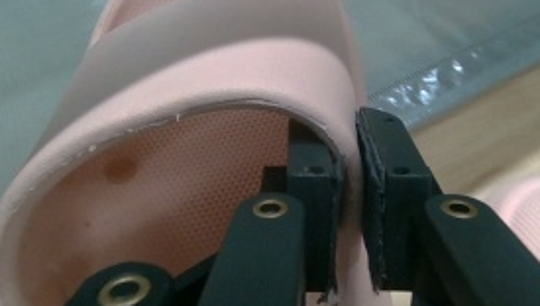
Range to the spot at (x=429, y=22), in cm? The spot at (x=429, y=22) sits about 25.1 cm away.
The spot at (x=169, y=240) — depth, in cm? About 14.8 cm.
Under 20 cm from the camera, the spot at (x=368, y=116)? Yes.
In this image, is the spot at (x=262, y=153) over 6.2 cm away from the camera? Yes.
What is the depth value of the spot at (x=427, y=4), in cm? The depth is 25.9 cm.
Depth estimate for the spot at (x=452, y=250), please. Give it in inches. It's about 2.5 in away.
